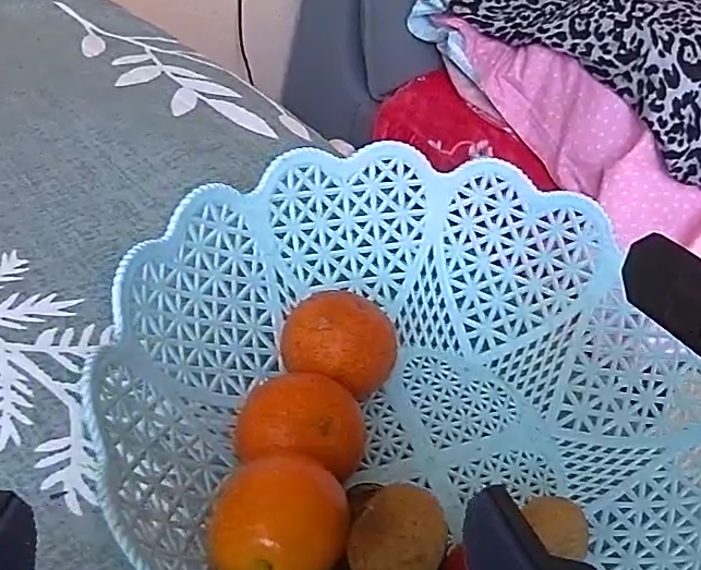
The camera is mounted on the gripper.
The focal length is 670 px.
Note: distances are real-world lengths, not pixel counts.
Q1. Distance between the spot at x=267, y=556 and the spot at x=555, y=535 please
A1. 9.1 centimetres

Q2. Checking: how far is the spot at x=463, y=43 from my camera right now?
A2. 137.7 centimetres

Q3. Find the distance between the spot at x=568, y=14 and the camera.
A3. 123.3 centimetres

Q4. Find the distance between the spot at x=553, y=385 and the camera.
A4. 25.4 centimetres

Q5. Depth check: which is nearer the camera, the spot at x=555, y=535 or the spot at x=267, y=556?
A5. The spot at x=267, y=556

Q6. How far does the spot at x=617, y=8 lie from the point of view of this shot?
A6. 118.8 centimetres

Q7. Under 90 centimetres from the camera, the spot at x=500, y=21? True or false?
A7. False

